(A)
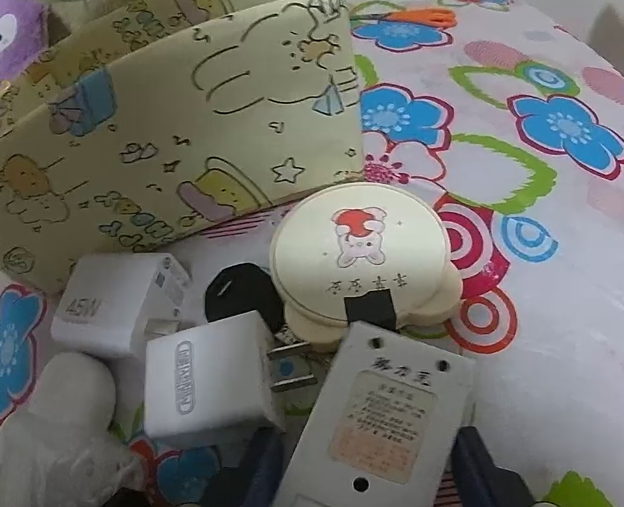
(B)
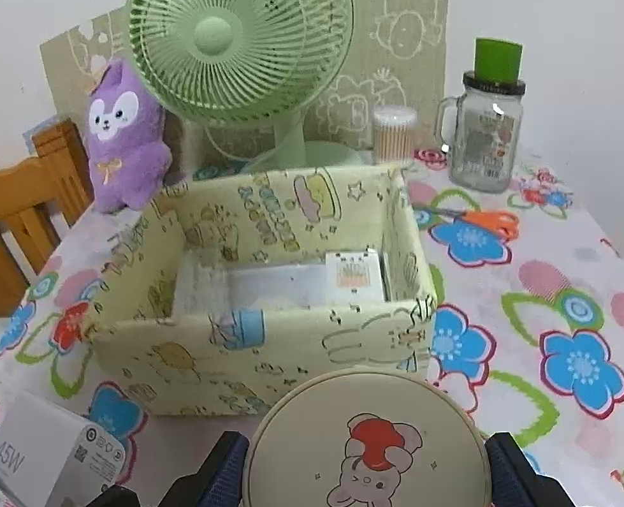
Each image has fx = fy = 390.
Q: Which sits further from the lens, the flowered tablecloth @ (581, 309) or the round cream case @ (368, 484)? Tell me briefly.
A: I'd go with the flowered tablecloth.
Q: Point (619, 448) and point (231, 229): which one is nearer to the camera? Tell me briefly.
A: Point (619, 448) is nearer.
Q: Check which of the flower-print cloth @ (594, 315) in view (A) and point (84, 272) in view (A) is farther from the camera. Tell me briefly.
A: The farther one is point (84, 272) in view (A).
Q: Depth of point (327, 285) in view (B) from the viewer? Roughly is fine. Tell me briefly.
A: That's 30 cm.
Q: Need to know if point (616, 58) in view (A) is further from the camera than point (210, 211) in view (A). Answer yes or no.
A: yes
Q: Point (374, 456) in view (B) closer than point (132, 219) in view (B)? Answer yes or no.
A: yes
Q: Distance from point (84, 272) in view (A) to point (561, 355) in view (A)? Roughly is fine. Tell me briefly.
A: 21 cm or so.
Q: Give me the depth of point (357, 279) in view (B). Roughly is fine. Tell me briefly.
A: Approximately 30 cm.
